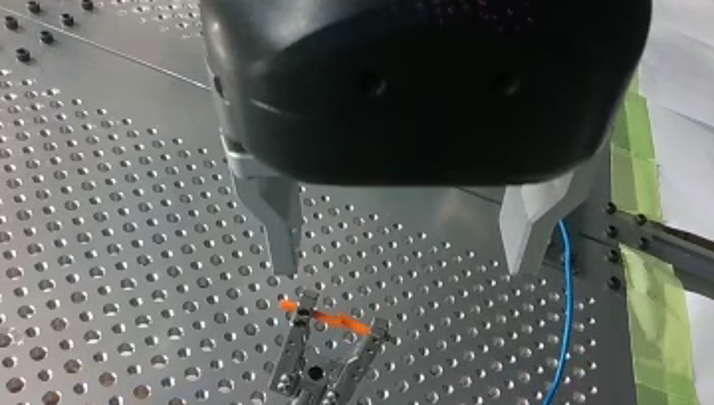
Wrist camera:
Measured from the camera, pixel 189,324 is thirty-six centimetres away.
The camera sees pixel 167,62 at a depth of fifty-two centimetres.
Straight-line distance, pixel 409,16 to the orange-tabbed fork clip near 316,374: nineteen centimetres.
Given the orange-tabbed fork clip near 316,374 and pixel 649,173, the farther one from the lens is pixel 649,173.
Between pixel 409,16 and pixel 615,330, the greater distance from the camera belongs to pixel 615,330.
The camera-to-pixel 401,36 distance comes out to seven centimetres.
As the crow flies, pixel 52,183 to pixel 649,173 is fifty-three centimetres.
